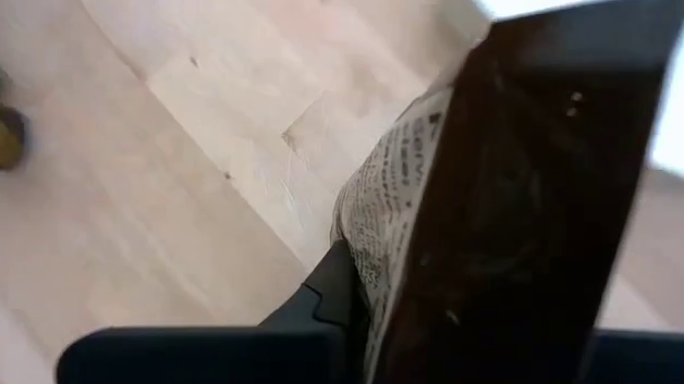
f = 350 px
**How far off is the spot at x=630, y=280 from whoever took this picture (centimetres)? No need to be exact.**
roughly 21 cm

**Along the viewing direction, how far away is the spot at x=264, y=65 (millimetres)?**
roughly 246 mm

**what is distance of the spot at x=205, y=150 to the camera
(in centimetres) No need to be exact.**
roughly 25 cm

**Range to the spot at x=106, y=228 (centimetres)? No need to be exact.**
roughly 26 cm

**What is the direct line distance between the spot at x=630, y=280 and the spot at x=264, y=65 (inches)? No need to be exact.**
roughly 11 in

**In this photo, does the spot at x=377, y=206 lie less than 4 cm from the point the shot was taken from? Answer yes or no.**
no

